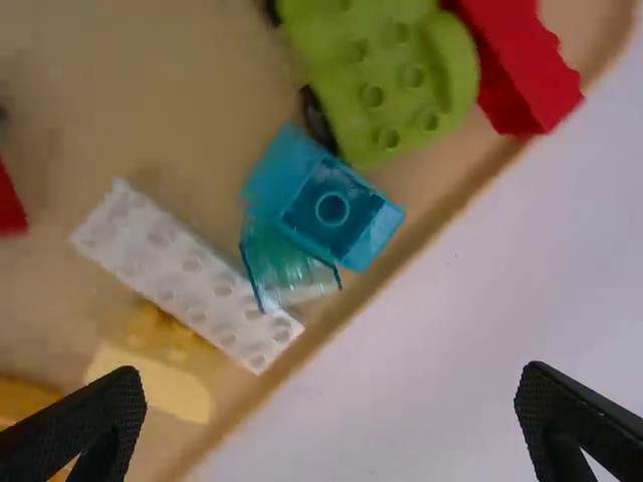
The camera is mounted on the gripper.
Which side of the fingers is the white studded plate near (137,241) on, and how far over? left: 77 mm
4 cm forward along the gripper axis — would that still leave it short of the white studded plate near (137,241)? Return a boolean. true
